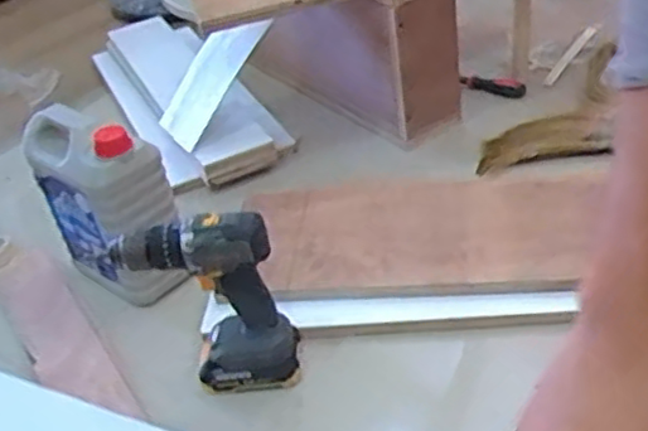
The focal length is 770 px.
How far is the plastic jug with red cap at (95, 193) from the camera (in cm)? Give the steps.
Edge pixels: (56, 104), (149, 305)
Physical size ≈ 29.6 cm
Size in the image = sqrt((149 - 56)^2 + (305 - 104)^2) = 221 px
Distance from the camera = focal length * physical size / size in the image = 770 * 29.6 / 221 = 103.1 cm
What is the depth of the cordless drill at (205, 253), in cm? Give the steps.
Edge pixels: (198, 213), (253, 390)
Physical size ≈ 20.4 cm
Size in the image = sqrt((253 - 198)^2 + (390 - 213)^2) = 185 px
Distance from the camera = focal length * physical size / size in the image = 770 * 20.4 / 185 = 84.9 cm
